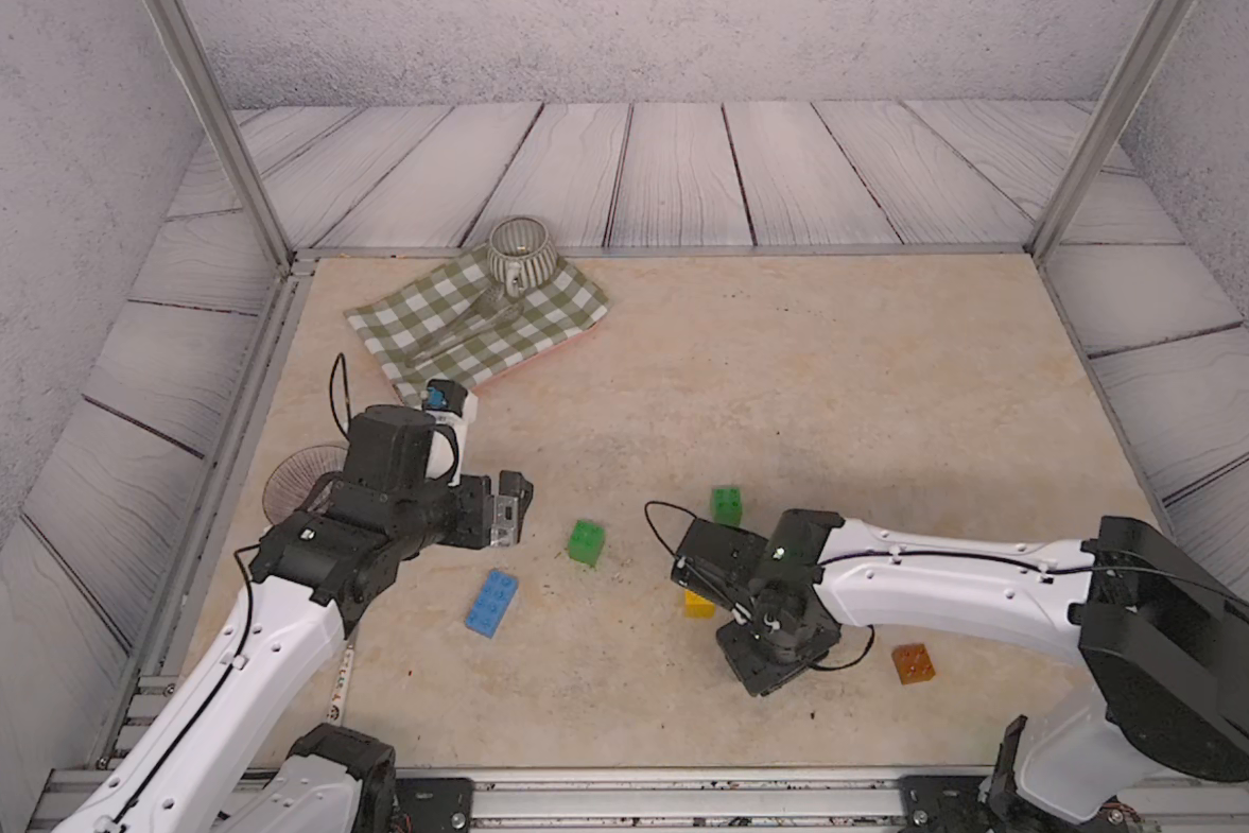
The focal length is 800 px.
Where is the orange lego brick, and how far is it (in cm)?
(912, 662), 82.7 cm
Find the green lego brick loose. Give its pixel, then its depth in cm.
(585, 539), 90.0 cm
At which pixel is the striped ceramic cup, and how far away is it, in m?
(522, 257), 1.131 m
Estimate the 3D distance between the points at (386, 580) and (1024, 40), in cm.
96.7
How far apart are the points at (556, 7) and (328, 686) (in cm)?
80.6
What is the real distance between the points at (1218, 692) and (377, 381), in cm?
92.2
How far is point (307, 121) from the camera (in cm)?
109.2
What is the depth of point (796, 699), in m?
0.821
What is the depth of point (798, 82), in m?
1.060
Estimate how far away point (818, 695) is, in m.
0.822
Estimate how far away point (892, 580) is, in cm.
54.8
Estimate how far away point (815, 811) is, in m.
0.759
